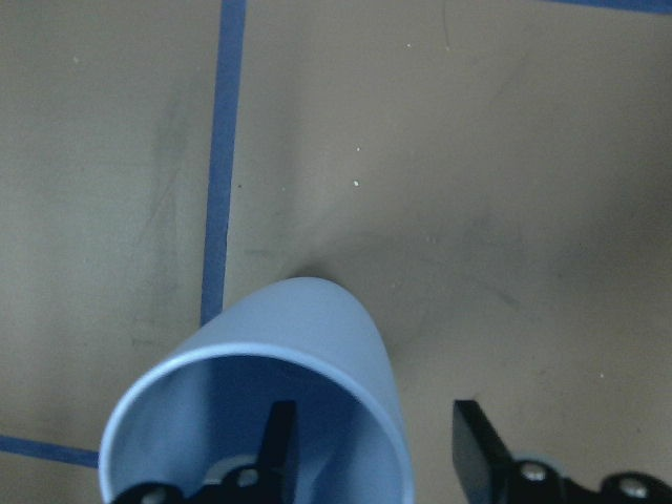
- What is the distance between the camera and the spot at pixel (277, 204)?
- Approx. 20.8 centimetres
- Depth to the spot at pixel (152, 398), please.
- Approx. 13.7 centimetres
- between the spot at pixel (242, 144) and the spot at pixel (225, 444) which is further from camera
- The spot at pixel (242, 144)
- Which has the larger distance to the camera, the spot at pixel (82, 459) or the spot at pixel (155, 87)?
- The spot at pixel (82, 459)
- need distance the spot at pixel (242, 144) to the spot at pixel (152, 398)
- Approx. 11.0 centimetres
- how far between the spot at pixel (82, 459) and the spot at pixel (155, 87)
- Approx. 18.6 centimetres
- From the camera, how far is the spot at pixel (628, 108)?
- Approx. 18.8 centimetres
